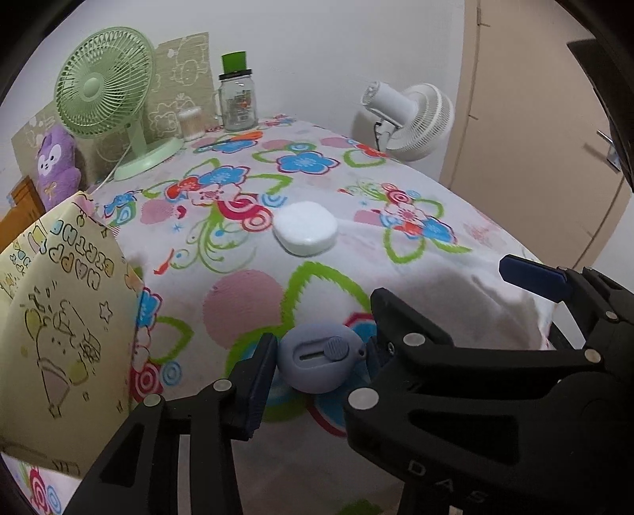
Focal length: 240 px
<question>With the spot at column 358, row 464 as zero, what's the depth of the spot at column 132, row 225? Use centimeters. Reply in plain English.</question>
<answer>The spot at column 132, row 225 is farther by 13.0 cm.</answer>
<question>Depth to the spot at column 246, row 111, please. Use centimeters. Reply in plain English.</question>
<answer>40.8 cm, roughly.</answer>
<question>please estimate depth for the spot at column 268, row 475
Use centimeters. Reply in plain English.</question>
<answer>The spot at column 268, row 475 sits about 8.7 cm away.</answer>
